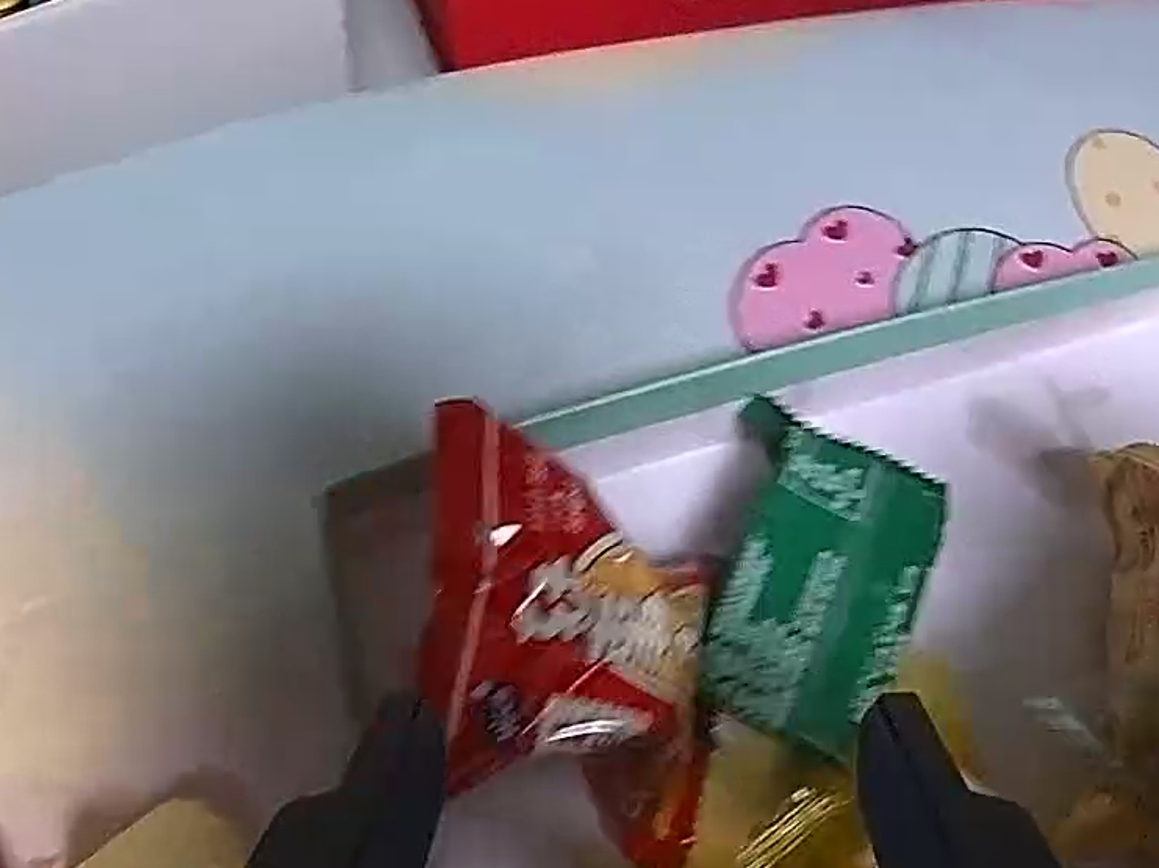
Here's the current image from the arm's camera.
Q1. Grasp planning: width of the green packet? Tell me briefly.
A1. Just about 3.9 cm.

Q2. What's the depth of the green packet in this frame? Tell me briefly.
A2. Close to 18.9 cm.

